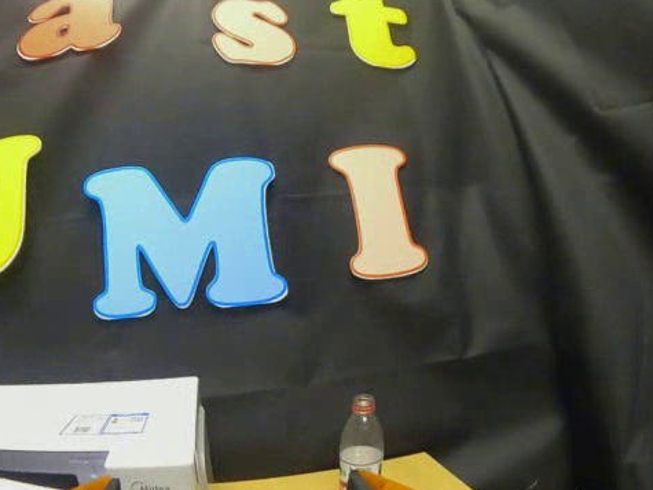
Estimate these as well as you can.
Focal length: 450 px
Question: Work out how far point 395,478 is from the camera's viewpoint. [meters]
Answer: 0.64

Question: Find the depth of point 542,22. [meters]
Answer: 0.82

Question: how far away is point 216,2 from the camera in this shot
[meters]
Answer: 0.86

